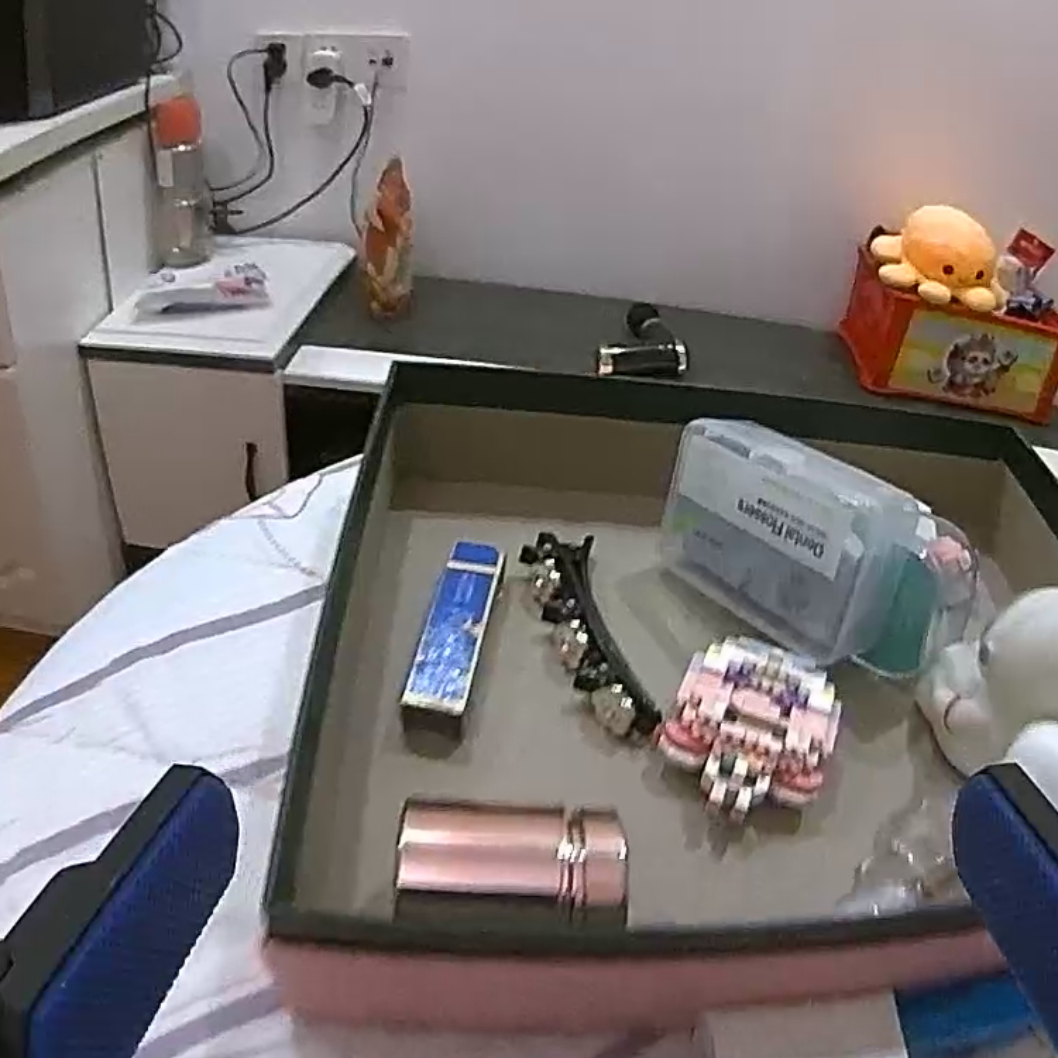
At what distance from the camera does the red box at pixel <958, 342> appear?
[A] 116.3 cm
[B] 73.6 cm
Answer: A
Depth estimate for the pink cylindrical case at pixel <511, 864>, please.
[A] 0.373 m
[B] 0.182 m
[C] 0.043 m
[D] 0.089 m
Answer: B
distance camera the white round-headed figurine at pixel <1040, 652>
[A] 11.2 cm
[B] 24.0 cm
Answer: B
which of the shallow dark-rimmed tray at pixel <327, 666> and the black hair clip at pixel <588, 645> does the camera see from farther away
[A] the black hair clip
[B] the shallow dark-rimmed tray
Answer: A
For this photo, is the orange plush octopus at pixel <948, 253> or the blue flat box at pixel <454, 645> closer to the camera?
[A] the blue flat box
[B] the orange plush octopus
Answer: A
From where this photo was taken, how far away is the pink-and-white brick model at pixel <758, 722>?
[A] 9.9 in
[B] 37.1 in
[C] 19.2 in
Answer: A
